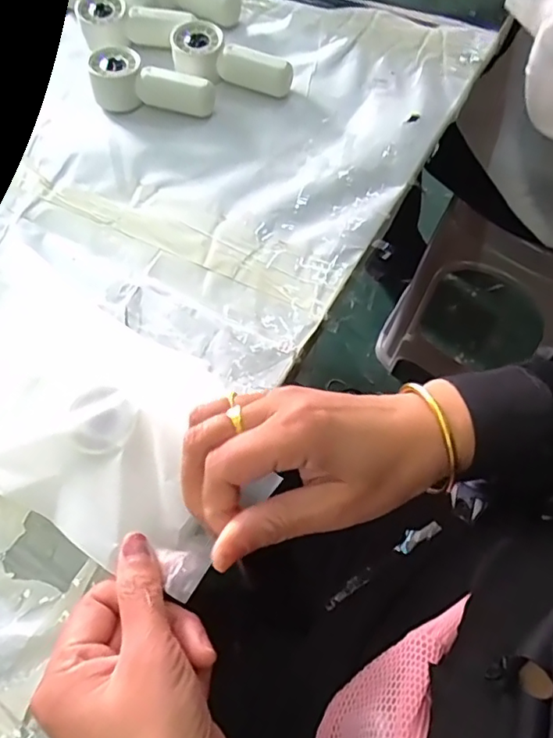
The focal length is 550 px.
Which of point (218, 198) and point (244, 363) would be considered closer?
point (244, 363)

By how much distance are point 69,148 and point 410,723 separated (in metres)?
0.486

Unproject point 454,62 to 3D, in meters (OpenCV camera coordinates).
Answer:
(0.168, -0.289, 0.526)

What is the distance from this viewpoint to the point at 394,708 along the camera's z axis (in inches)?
12.08

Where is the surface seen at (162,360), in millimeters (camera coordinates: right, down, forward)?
(-78, -6, 378)

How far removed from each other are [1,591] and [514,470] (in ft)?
0.977

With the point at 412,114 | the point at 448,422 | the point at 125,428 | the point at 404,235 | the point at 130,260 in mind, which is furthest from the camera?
the point at 404,235

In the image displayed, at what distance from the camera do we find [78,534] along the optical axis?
0.303 metres

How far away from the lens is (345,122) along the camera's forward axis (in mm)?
485

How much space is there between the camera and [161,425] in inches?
12.98

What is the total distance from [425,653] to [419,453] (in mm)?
134

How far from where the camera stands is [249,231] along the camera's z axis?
435 millimetres

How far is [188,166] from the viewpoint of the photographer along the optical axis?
469 mm

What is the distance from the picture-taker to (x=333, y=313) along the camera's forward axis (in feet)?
4.085

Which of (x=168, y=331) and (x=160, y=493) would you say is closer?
(x=160, y=493)

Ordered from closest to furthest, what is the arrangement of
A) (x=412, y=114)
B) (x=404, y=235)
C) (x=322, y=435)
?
(x=322, y=435) < (x=412, y=114) < (x=404, y=235)

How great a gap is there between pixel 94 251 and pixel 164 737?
330 mm

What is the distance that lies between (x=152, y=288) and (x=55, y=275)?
0.075 meters

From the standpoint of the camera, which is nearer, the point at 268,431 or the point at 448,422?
the point at 268,431

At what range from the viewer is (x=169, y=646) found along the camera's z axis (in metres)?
0.256

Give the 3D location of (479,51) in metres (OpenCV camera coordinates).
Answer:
(0.195, -0.304, 0.532)

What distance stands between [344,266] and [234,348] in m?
0.108

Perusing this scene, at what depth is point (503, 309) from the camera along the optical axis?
4.049 feet
